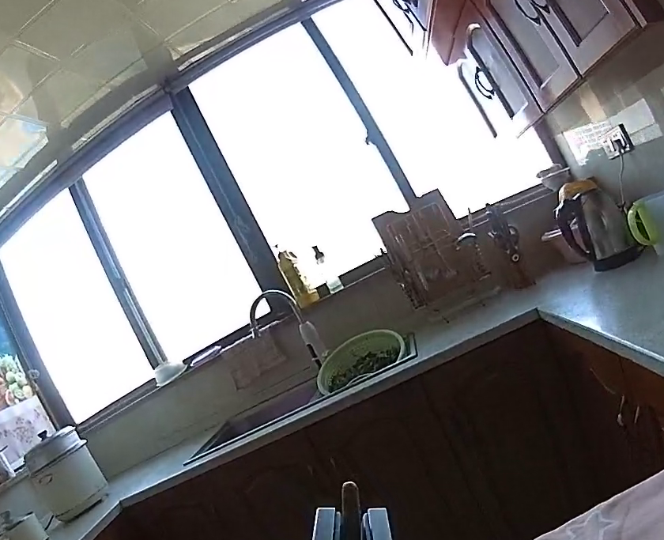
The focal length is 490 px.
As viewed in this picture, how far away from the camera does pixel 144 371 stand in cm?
194.6

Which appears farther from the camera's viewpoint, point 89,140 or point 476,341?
point 89,140

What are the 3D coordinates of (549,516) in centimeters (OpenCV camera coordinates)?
(58.4, 62.3, 107.0)

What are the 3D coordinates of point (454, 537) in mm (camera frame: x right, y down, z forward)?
(327, 691, 1112)

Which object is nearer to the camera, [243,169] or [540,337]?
[540,337]

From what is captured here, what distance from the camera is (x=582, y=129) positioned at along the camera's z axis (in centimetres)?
146.5

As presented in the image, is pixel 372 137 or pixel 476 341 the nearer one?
pixel 476 341

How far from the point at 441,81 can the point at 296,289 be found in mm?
981

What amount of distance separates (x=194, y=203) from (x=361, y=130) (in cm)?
70.8

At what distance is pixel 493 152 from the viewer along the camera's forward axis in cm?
175.5

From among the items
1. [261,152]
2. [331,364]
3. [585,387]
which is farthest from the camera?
[261,152]

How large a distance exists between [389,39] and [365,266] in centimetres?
94.6

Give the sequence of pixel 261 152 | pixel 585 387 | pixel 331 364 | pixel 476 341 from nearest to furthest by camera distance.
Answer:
pixel 585 387 < pixel 476 341 < pixel 331 364 < pixel 261 152

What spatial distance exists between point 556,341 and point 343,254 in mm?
929

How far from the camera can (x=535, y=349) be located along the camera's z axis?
3.629 feet

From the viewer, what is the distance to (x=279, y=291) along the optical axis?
1688mm

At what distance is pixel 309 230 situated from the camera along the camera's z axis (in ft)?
6.031

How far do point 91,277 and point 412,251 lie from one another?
1379mm

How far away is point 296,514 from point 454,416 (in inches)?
19.83

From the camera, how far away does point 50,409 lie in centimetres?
195.3

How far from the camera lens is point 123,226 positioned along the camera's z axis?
76.91 inches

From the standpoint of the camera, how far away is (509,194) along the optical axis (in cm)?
173.1

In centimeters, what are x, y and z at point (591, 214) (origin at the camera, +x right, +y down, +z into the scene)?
(66.2, -17.7, 113.8)
